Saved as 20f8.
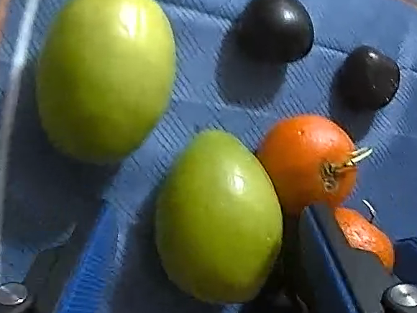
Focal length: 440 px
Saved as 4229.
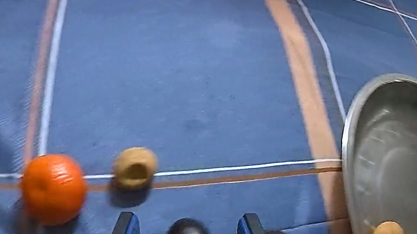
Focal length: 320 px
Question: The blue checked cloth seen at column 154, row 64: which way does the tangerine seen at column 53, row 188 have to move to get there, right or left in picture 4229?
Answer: Right

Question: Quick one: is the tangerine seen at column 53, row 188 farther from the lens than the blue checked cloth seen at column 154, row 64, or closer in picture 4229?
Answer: Closer

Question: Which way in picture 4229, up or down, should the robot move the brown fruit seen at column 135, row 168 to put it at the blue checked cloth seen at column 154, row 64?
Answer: Up

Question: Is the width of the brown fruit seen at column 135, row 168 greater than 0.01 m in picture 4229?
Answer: Yes

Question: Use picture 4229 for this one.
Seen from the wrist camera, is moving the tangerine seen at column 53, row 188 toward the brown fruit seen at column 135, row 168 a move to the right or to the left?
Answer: Right

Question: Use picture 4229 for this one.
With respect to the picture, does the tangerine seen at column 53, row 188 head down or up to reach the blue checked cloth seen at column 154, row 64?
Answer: Up

